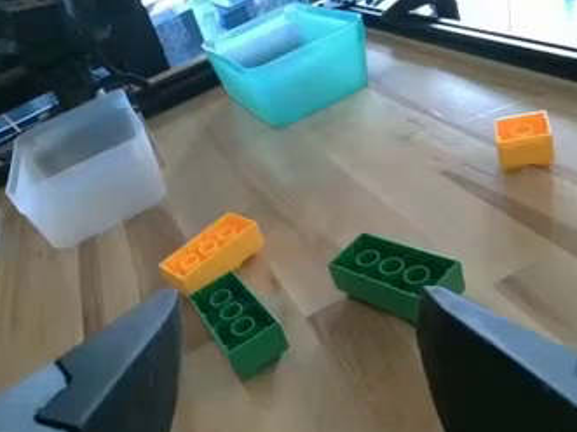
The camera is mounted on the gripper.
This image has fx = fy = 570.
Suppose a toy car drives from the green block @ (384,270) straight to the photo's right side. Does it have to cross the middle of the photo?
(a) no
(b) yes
(a) no

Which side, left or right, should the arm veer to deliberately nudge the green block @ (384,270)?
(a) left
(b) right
(b) right

